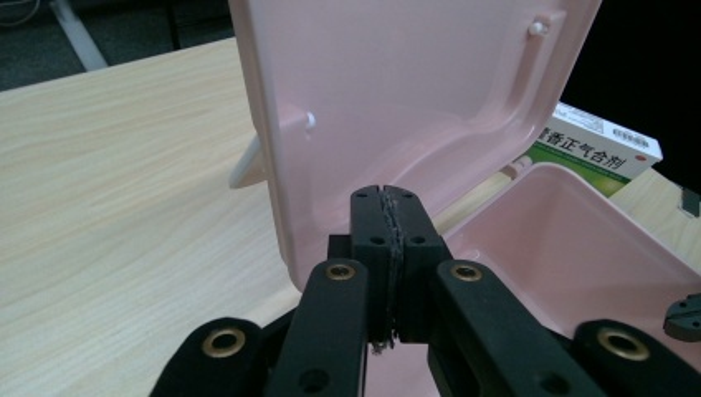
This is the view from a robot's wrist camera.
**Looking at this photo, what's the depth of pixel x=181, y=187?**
33.2 cm

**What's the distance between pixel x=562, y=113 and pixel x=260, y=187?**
31.1 cm

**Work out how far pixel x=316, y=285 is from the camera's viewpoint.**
6.9 cm

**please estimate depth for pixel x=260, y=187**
35.0 cm

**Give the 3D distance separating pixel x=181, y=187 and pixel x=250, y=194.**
6.3 cm

